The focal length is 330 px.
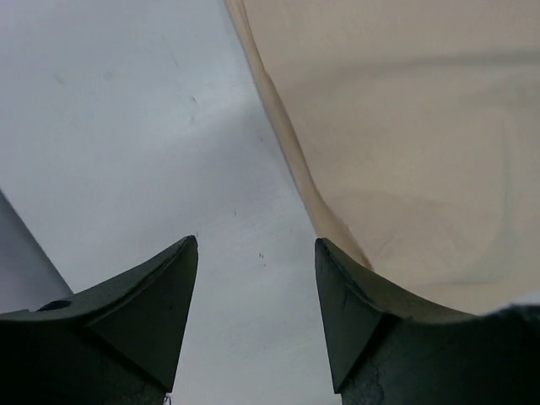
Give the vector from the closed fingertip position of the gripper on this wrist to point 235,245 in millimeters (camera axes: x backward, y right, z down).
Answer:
(-180, -27, 21)

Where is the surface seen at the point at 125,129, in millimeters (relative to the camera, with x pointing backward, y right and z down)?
(-292, -126, -68)

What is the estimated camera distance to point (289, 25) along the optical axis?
281 millimetres

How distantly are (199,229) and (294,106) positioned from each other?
0.481 ft

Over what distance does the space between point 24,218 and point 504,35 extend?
474 mm

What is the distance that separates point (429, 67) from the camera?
0.300 metres

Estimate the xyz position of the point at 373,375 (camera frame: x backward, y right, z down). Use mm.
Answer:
(-69, 22, 35)

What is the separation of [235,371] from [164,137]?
0.864 feet

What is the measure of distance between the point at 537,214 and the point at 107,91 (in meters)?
0.442

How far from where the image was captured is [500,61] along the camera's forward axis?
30.4cm

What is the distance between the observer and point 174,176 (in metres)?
0.306

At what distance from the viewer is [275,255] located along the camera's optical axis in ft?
1.102

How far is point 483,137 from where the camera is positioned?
32.2 centimetres

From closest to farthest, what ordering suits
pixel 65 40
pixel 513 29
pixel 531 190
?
1. pixel 65 40
2. pixel 513 29
3. pixel 531 190

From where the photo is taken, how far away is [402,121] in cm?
31.1

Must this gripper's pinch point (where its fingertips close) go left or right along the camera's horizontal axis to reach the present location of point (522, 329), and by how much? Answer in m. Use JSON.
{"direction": "right", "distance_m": 0.030}

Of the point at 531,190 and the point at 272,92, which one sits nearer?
the point at 272,92

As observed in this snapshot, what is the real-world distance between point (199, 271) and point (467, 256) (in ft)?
0.930

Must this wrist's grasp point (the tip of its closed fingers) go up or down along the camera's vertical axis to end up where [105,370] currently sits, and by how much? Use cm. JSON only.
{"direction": "down", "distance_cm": 1.7}

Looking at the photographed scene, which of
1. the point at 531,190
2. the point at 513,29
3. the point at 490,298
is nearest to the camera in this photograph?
the point at 513,29

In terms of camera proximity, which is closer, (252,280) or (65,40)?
(65,40)

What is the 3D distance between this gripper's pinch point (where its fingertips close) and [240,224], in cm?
17.6

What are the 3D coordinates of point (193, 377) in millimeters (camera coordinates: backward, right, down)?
(-367, -83, 191)

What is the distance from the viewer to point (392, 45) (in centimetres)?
29.3

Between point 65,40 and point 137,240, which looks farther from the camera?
point 137,240

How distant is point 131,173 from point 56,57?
110 mm

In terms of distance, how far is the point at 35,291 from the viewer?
0.318m
